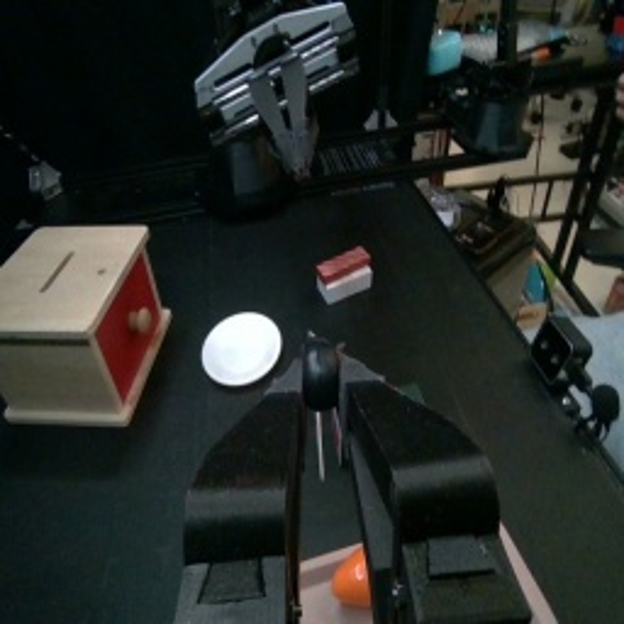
the white plate at <240, 349> minus the cleaver at <318, 383> depth (inches): 13.8
closer: the red block at <344, 271> or the wooden box at <74, 325>: wooden box
the white plate at <240, 349> to pixel <147, 496> straight line (inches): 6.5
pixel <559, 461> depth from viewpoint (inches): 14.5
pixel <530, 478>/pixel <525, 140> closer to camera: pixel <530, 478>
camera range to pixel <147, 496> (inches): 14.4
